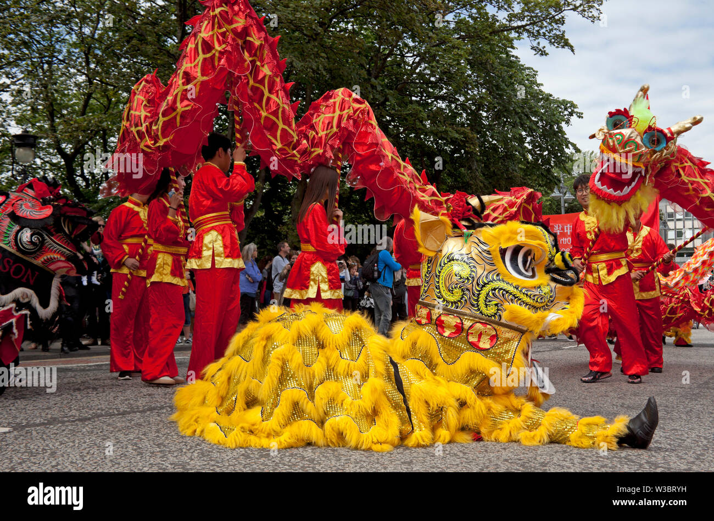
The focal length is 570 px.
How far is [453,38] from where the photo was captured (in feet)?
47.0

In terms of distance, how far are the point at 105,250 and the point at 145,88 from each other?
1582mm

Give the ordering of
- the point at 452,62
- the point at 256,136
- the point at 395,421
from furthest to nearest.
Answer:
the point at 452,62 → the point at 256,136 → the point at 395,421

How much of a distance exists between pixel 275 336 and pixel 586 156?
1856 cm

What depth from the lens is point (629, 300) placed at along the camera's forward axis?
5418 mm

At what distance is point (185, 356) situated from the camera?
26.4ft

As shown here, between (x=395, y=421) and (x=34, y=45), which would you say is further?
(x=34, y=45)

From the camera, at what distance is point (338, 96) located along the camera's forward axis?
584 cm

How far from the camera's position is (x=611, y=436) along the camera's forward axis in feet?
8.64

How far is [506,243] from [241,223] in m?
2.66

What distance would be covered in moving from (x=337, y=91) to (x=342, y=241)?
5.28ft

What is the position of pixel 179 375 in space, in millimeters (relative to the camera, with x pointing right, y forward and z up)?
(-1818, 5875, -1180)

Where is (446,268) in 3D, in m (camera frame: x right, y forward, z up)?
(0.45, 2.88, -0.04)

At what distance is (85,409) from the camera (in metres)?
3.96

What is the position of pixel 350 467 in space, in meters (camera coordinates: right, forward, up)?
(-0.03, 2.45, -0.88)

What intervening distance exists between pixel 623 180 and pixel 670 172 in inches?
23.9

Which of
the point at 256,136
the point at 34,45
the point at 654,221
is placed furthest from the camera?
the point at 34,45

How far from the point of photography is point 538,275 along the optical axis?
2822 millimetres

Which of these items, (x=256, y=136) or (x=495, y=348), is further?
(x=256, y=136)

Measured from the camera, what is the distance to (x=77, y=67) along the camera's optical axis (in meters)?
12.0

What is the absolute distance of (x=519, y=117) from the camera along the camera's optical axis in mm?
16938

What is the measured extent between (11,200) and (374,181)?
3.18 metres

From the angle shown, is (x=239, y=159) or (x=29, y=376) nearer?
(x=239, y=159)
